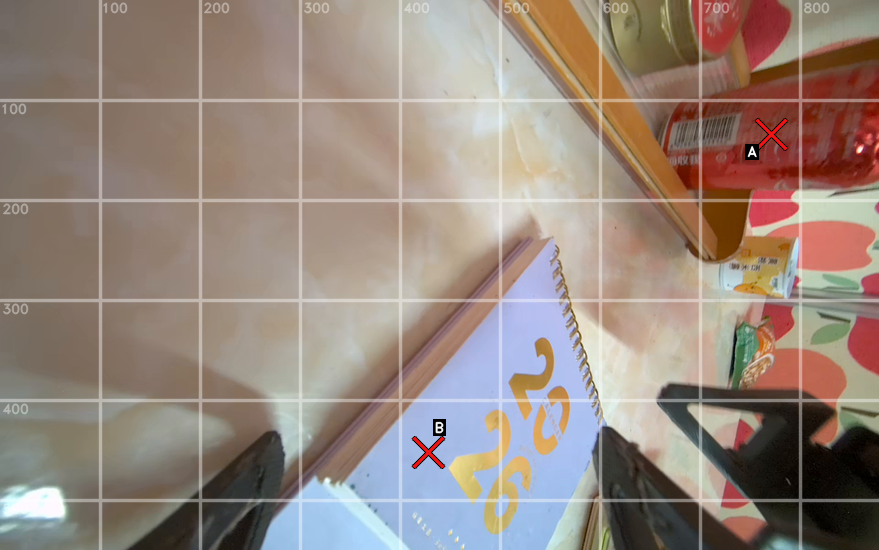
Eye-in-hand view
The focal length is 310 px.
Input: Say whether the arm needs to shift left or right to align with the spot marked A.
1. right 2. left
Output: 1. right
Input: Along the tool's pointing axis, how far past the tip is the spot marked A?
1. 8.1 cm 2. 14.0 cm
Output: 2. 14.0 cm
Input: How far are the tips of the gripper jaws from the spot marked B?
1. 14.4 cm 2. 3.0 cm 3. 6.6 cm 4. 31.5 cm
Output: 2. 3.0 cm
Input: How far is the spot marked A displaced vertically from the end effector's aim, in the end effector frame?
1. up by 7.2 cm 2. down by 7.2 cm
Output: 1. up by 7.2 cm
